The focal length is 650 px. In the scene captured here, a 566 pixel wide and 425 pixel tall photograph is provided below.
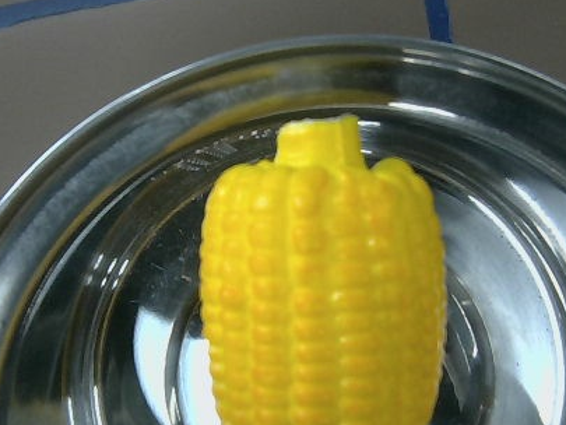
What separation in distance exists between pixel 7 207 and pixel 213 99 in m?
0.061

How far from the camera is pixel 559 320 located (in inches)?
9.16

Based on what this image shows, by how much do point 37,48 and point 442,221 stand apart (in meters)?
0.197

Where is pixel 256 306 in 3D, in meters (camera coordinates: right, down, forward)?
(-0.005, 0.018, 0.122)

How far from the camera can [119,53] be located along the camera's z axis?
29.8 cm

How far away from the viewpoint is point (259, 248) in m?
0.121

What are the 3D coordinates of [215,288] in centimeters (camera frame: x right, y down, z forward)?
(-1.3, 1.5, 12.9)

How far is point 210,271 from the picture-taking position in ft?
0.430

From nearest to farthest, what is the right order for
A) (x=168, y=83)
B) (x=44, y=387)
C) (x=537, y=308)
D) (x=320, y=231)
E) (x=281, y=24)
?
(x=320, y=231) → (x=168, y=83) → (x=44, y=387) → (x=537, y=308) → (x=281, y=24)

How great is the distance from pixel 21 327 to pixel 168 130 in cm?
7.5

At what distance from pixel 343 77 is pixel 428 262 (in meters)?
0.061

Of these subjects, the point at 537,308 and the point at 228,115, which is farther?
the point at 537,308

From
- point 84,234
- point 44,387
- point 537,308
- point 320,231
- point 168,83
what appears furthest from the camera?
point 537,308

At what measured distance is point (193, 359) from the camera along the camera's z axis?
10.53 inches

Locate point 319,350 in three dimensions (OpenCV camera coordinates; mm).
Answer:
(7, 25, 119)

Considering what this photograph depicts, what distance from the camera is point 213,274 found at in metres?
0.130

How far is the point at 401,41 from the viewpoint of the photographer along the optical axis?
162 mm

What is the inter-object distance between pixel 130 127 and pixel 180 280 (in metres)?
0.102

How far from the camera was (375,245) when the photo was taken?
0.392 ft

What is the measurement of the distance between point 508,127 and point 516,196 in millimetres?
37

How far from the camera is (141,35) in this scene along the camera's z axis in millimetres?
297

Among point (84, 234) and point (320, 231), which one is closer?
point (320, 231)

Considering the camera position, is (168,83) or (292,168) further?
(168,83)
